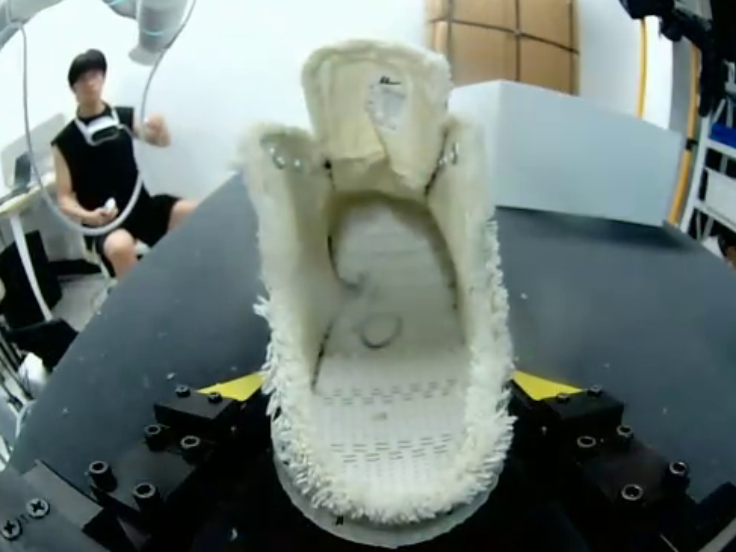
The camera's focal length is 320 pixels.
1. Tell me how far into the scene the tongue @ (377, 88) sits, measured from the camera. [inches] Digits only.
5
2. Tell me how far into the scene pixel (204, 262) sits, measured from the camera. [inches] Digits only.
9
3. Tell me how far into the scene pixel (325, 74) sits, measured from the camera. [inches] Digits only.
5
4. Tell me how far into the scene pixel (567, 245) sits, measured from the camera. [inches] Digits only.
10
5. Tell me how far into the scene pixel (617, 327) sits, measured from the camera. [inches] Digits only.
6
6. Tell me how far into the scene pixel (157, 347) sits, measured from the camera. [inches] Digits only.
6
